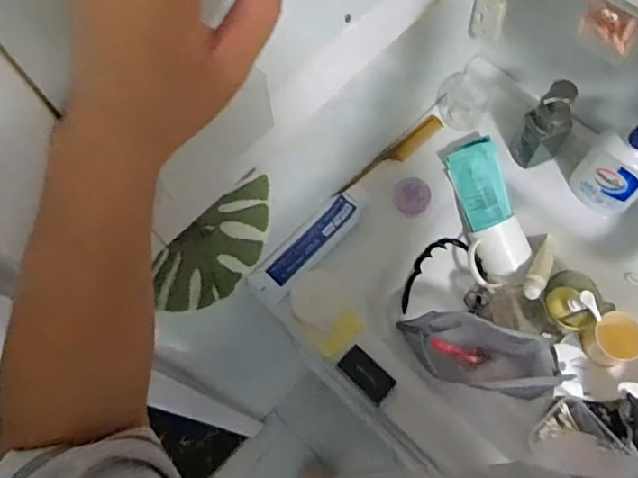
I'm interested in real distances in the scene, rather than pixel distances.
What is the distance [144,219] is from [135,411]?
13.5 cm

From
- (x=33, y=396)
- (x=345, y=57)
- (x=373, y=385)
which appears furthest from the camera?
(x=373, y=385)

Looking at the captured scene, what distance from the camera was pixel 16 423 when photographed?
1.023 ft

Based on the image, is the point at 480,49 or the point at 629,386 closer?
the point at 629,386

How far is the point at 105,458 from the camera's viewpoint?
0.985 ft

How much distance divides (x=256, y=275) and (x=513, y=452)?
1.351ft

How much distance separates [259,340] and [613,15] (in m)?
1.26

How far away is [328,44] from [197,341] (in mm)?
1205

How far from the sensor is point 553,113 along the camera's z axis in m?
0.66

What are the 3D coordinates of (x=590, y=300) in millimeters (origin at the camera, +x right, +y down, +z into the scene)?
(376, 84, 690)

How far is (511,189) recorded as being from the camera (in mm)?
809

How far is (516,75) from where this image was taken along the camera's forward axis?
2.534ft

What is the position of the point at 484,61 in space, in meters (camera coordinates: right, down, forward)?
(0.265, -0.284, 0.781)

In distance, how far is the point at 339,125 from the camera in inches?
26.01

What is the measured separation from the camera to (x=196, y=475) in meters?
1.54

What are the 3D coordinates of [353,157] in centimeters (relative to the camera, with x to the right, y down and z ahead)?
(5.3, -11.8, 74.1)

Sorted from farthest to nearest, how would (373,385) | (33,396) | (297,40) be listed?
1. (373,385)
2. (297,40)
3. (33,396)

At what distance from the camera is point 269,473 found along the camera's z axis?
1.55 meters

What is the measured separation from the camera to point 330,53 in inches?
15.18

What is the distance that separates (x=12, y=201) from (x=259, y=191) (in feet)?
0.90

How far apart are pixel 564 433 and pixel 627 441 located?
86 millimetres

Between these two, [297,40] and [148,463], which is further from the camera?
[297,40]

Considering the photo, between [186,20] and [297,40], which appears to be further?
[297,40]
